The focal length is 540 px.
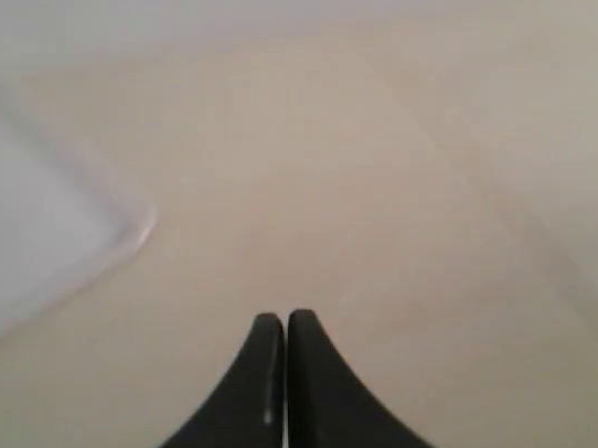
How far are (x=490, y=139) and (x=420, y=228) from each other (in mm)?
172

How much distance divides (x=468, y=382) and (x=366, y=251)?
0.475 ft

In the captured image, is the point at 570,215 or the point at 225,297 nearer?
the point at 225,297

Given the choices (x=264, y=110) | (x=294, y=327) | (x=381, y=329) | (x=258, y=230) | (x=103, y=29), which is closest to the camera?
(x=294, y=327)

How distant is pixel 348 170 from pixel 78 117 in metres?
0.305

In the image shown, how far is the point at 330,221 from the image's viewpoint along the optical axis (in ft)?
1.789

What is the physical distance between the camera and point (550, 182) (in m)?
0.606

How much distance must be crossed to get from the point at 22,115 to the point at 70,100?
5.3cm

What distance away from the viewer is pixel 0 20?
0.524m

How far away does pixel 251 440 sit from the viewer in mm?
72

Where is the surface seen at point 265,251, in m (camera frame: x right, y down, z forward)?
(-0.032, 0.026, 0.514)

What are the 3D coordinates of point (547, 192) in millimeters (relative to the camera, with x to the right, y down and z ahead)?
(268, -34, 598)

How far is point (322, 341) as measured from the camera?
101 mm

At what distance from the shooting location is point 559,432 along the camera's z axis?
1.440ft

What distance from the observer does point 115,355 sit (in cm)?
43.5

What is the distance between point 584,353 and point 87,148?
51.5 centimetres

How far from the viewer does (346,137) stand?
0.623m

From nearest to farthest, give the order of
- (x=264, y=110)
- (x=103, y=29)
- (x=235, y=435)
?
(x=235, y=435), (x=103, y=29), (x=264, y=110)

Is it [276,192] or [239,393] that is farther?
[276,192]

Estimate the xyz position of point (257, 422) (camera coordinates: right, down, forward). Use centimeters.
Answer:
(-0.6, 2.8, 7.7)

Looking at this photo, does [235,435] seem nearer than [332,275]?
Yes

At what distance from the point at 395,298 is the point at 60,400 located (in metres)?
0.286

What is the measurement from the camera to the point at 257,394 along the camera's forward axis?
8.4cm
